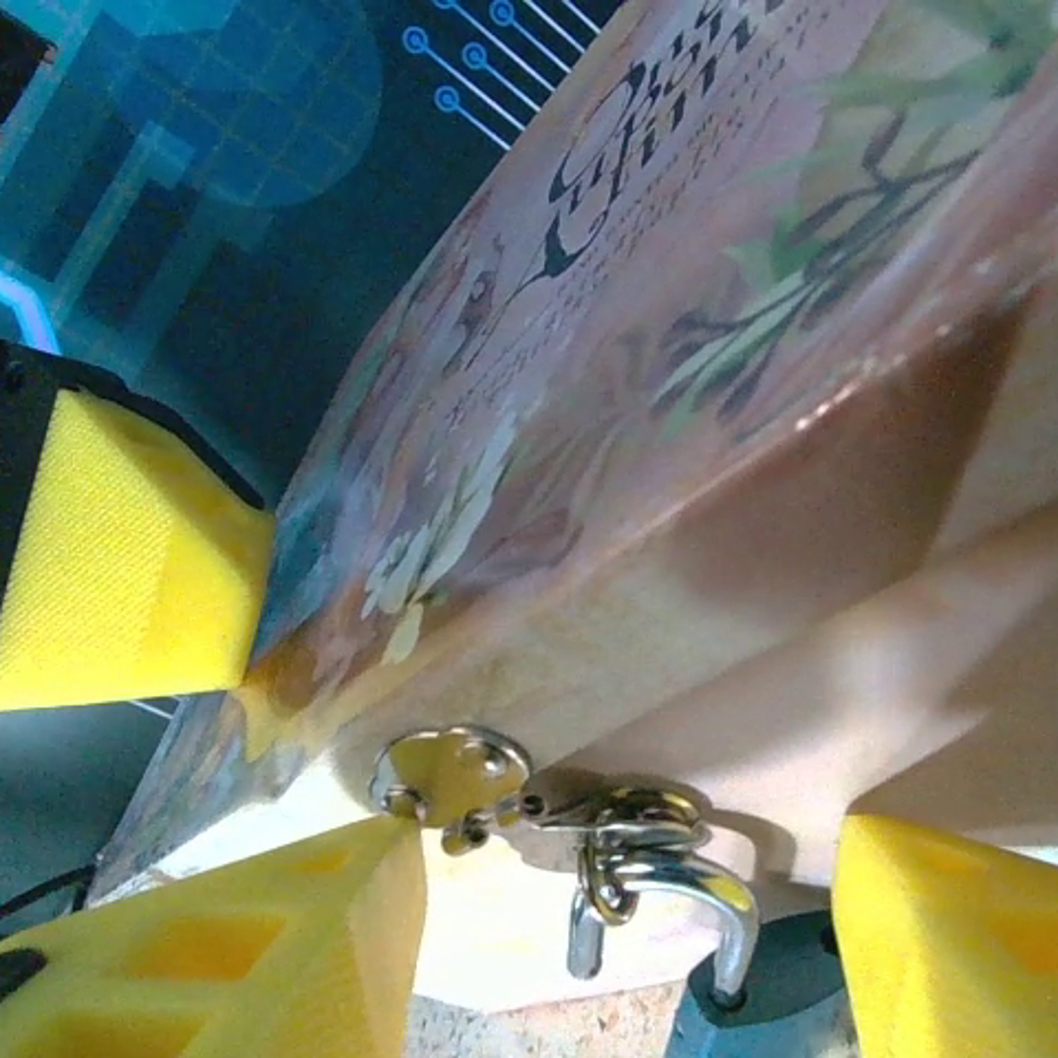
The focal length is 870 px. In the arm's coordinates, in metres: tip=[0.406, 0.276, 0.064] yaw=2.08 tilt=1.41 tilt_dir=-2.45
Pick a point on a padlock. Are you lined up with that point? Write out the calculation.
Padlock: at (770, 1006)
Going straight down, the gripper lands at: (626, 858)
Gap right in the picture ≈ -0.011 m (measured in the arm's xy plane; from this camera angle, the point appears right of the landing spot)
Gap up in the picture ≈ -0.003 m
Picture right, in the arm's axes = (cos(yaw), sin(yaw)) = (cos(2.08), sin(2.08)) = (-0.487, 0.873)
Picture up, in the arm's axes = (-sin(yaw), cos(yaw)) = (-0.873, -0.487)
Move = gap right * picture right + gap up * picture up = -0.011 * (-0.487, 0.873) + (-0.003) * (-0.873, -0.487) = (0.008, -0.008) m
Goal = tip + move = (0.406, 0.276) + (0.008, -0.008) = (0.414, 0.268) m
Distance to move = sqrt(0.008^2 + (-0.008)^2) = 0.011 m
Lined up (within 0.02 m)? 0.011 < 0.02, so yes
